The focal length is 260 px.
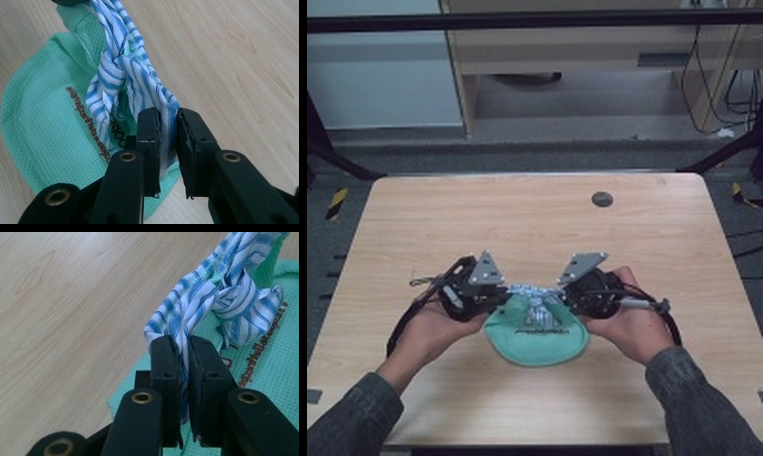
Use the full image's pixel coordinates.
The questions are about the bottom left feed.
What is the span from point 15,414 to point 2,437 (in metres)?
0.018

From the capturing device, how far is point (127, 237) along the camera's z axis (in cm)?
25.5

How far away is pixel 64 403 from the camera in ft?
0.644

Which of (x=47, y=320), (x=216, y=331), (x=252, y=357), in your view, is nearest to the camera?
(x=216, y=331)

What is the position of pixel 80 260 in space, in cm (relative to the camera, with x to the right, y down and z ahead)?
(-6.8, -8.3, 25.3)

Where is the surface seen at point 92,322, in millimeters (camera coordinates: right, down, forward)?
(-49, -19, 222)

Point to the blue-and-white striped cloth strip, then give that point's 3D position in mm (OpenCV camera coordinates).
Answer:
(220,294), at (27, -19, 99)

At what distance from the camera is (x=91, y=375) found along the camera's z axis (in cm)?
20.2

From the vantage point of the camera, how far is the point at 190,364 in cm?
9.2

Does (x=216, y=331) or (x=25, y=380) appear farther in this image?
(x=25, y=380)

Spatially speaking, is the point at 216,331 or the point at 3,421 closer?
the point at 216,331

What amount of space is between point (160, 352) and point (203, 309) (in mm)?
23

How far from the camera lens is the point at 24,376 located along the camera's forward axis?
0.694 ft

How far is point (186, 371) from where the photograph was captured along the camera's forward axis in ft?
0.312

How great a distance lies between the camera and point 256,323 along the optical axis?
12.0 centimetres

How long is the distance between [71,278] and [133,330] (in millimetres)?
87

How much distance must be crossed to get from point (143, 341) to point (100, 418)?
0.222ft

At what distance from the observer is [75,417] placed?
0.626ft
